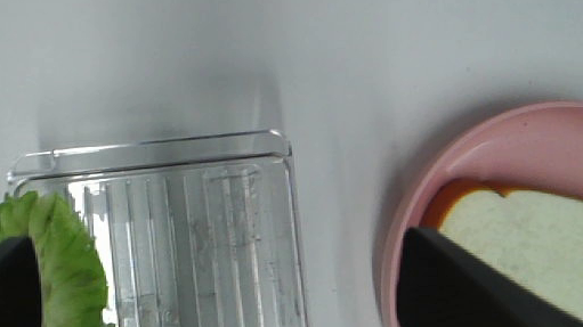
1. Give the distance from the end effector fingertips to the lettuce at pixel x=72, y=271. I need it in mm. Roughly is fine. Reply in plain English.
194 millimetres.
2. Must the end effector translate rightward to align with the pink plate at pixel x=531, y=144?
Yes.
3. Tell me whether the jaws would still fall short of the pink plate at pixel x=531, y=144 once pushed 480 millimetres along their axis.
No.
